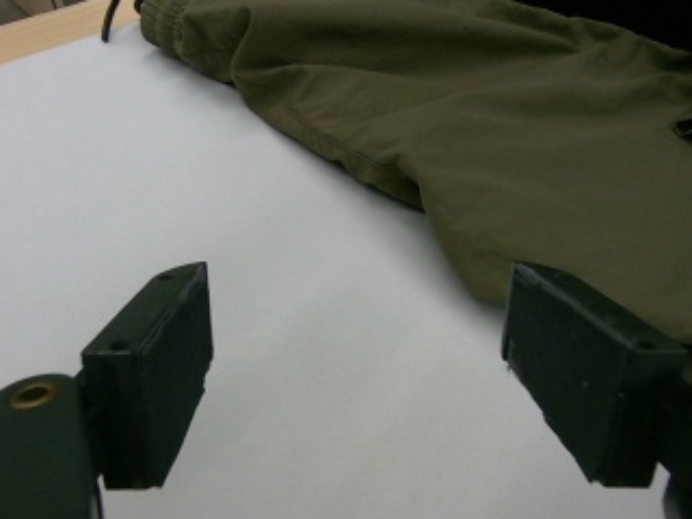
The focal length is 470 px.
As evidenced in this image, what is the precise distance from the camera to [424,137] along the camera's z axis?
0.274 metres

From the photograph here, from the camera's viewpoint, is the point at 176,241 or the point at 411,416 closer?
the point at 411,416

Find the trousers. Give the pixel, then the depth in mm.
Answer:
(533,130), 308 mm

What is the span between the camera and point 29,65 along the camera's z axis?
1.115ft

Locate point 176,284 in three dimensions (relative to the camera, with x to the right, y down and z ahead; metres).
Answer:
(-0.032, 0.005, 0.087)

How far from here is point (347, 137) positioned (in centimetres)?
28.8

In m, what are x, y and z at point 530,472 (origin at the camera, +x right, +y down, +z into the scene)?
(0.081, 0.094, 0.209)

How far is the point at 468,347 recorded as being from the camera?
243 millimetres

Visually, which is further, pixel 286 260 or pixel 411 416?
pixel 286 260

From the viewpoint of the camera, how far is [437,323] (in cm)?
25.0

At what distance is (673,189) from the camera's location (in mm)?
301

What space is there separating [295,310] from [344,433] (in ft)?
0.220

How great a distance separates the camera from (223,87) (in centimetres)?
35.1

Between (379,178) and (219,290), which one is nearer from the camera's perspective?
(219,290)

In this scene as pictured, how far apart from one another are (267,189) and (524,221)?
152 mm

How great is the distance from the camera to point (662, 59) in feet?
1.271

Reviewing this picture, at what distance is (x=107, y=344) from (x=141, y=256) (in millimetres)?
201

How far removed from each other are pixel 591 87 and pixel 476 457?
27.9cm
